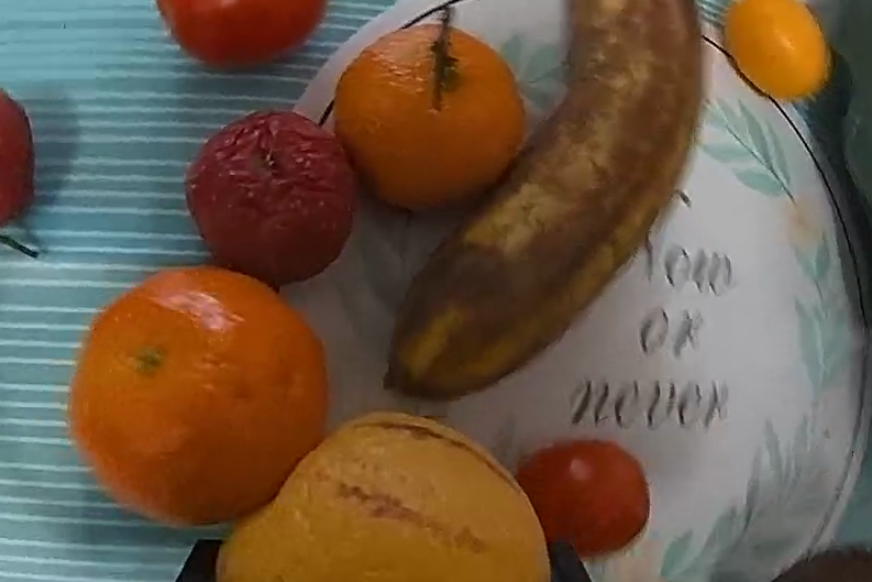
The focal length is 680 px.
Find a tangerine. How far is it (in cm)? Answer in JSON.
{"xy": [197, 403], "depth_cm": 10.3}
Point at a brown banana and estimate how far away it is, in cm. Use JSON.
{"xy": [587, 189], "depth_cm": 12.7}
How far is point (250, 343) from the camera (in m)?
0.107
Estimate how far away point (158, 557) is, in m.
0.137
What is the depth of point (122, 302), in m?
0.109
